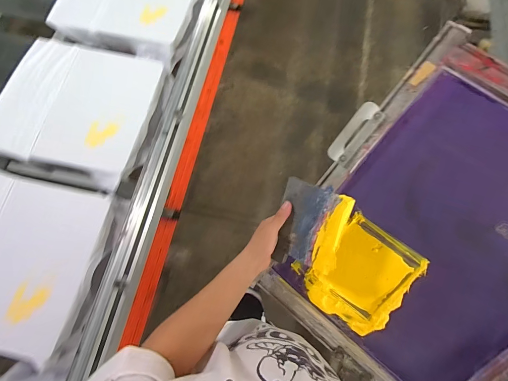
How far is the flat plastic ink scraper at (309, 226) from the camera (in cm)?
51.9
